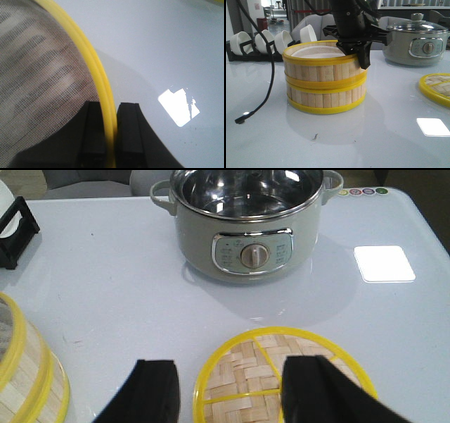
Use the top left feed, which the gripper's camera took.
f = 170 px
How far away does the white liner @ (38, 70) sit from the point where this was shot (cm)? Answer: 14.9 cm
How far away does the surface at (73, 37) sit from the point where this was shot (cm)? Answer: 9.6 cm
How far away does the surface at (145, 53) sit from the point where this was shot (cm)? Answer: 23.1 cm
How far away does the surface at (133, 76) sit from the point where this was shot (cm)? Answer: 22.9 cm
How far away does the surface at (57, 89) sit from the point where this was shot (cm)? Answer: 14.6 cm
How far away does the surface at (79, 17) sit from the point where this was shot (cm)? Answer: 23.0 cm
